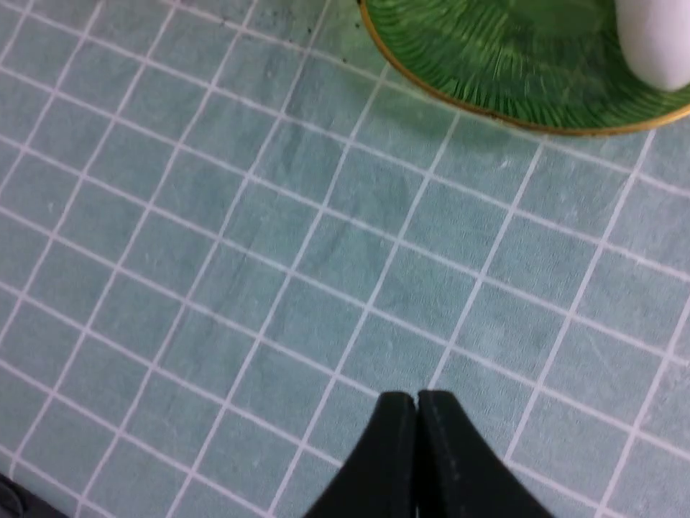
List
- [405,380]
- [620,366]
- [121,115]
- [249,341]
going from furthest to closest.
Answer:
[121,115], [249,341], [405,380], [620,366]

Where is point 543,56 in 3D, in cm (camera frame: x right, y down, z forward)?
(10.8, -11.0, 35.0)

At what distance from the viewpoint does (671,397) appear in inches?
11.72

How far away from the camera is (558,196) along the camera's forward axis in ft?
1.09

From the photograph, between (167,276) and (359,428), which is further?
(167,276)

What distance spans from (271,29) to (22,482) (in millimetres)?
294

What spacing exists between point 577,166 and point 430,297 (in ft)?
0.34

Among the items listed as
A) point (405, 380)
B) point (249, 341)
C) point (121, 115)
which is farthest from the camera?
point (121, 115)

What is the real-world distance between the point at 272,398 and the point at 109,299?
0.12 metres

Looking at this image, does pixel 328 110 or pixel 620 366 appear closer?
pixel 620 366

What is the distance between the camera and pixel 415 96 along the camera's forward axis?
1.192 ft

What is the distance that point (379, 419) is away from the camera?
0.10m

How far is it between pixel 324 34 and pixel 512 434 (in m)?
0.25

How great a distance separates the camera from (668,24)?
0.941 feet

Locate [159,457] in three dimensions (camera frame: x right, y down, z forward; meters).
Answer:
(-0.099, 0.107, 0.359)

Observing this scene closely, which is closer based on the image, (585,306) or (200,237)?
(585,306)

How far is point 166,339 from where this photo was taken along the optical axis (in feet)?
1.22

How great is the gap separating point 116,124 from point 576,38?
0.27 metres

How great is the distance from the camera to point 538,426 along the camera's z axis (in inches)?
12.22

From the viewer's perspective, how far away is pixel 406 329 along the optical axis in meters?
0.34

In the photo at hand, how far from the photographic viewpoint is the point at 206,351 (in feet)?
1.20

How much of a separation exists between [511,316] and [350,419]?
0.10 metres

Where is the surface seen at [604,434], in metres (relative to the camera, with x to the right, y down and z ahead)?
(0.123, 0.084, 0.302)
